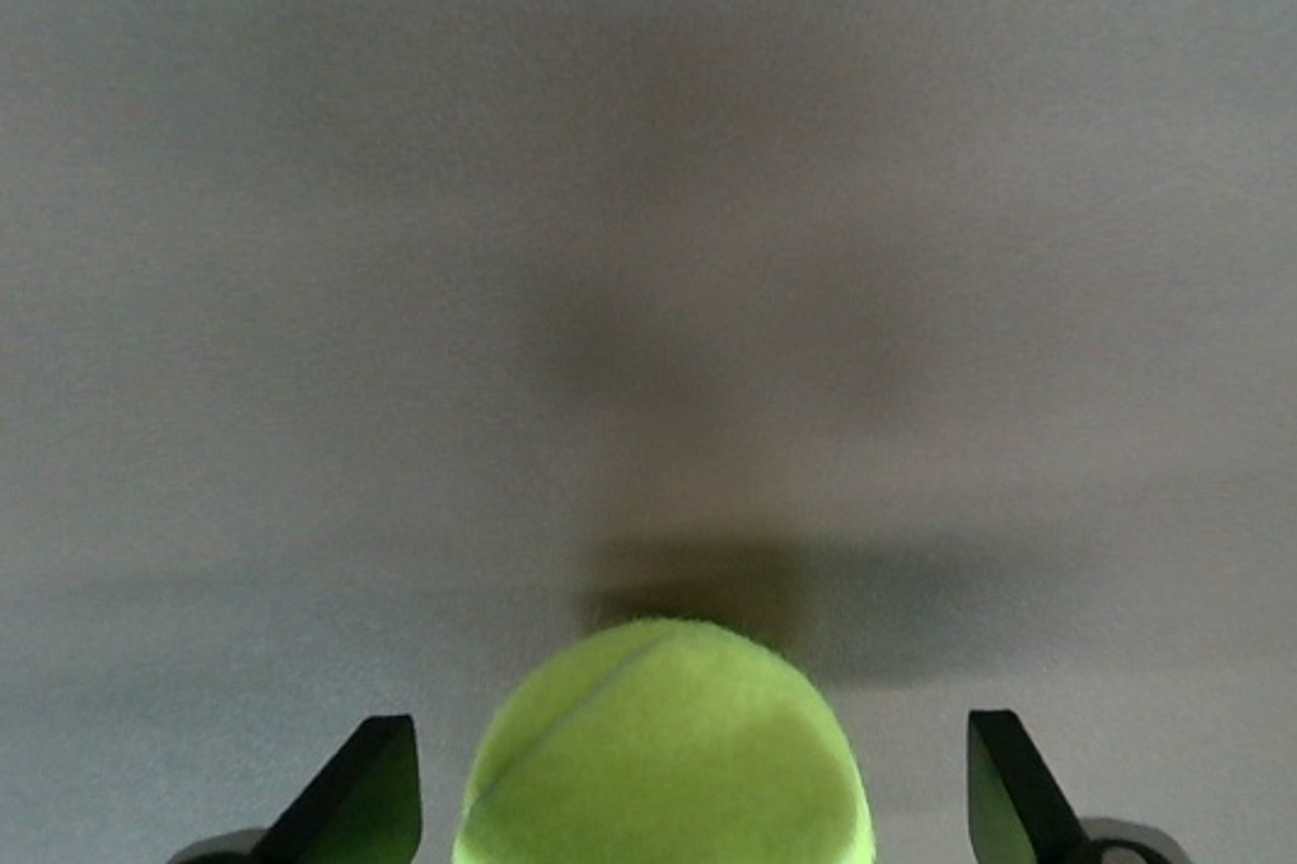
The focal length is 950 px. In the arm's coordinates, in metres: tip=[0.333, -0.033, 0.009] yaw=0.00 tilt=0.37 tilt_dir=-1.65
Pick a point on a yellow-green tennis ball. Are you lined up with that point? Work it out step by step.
Yellow-green tennis ball: pixel (665, 811)
Going straight down, the gripper lands at: (693, 731)
Gap right in the image ~ -0.002 m
Gap up in the image ~ 0.013 m (measured parallel to the ground, though from here the point appears below the landing spot)
Image right, in the arm's axes = (cos(yaw), sin(yaw)) = (cos(0.00), sin(0.00)) = (1.000, 0.000)
Image up, in the arm's axes = (-sin(yaw), cos(yaw)) = (0.000, 1.000)
Move = gap right * image right + gap up * image up = -0.002 * (1.000, 0.000) + 0.013 * (0.000, 1.000) = (-0.002, 0.013) m
Goal = tip + move = (0.333, -0.033) + (-0.002, 0.013) = (0.331, -0.020) m
Distance to move = sqrt((-0.002)**2 + 0.013**2) = 0.013 m
Lined up (within 0.02 m)? 0.013 < 0.02, so yes
